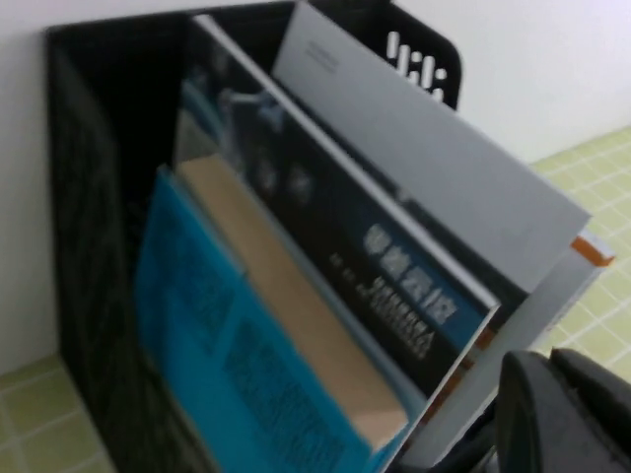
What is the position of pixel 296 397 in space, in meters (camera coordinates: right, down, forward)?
(-0.009, 0.068, 0.264)

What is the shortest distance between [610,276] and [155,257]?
59.3 cm

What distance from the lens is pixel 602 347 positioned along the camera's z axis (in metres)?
0.642

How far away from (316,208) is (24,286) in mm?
267

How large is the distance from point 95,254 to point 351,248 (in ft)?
0.593

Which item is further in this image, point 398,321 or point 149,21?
point 149,21

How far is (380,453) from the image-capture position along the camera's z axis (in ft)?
0.799

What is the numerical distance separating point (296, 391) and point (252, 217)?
101 millimetres

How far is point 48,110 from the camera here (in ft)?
1.192

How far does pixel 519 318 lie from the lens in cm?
32.3

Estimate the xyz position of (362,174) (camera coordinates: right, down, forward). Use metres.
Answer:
(0.020, -0.030, 0.267)

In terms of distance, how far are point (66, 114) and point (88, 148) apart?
3.1cm

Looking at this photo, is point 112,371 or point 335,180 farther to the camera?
point 112,371

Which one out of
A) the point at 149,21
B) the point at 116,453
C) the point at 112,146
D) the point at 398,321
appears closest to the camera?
the point at 398,321

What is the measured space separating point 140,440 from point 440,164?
0.841 feet

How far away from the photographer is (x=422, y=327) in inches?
9.58

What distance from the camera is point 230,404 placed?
311 mm

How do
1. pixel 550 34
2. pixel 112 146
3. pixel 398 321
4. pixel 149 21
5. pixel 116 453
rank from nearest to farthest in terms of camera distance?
pixel 398 321, pixel 112 146, pixel 149 21, pixel 116 453, pixel 550 34

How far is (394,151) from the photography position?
352 millimetres

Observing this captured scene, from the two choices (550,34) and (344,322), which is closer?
(344,322)

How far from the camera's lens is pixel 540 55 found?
65.7 cm

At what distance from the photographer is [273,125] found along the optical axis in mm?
304

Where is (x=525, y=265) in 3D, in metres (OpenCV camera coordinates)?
(0.110, 0.012, 0.318)
